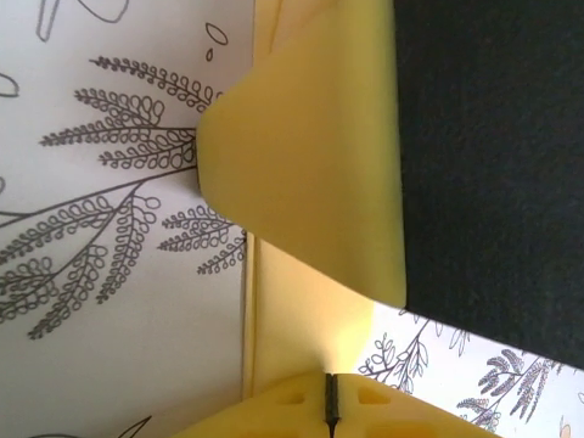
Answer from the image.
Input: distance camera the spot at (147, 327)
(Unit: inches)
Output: About 3.0 inches.
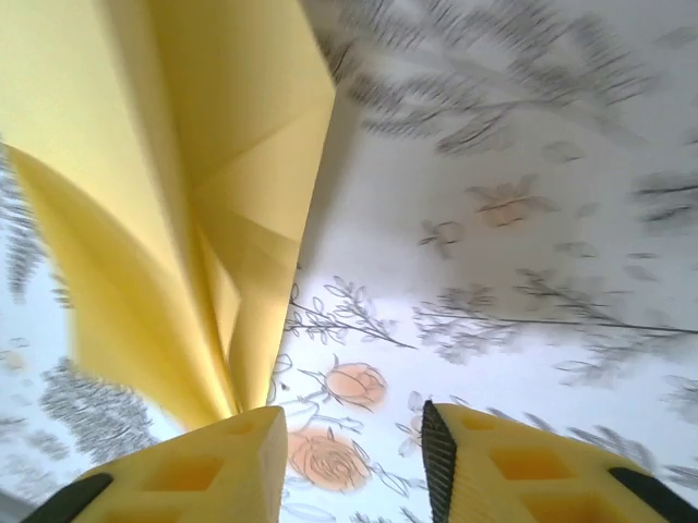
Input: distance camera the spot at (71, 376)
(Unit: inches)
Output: About 6.7 inches.
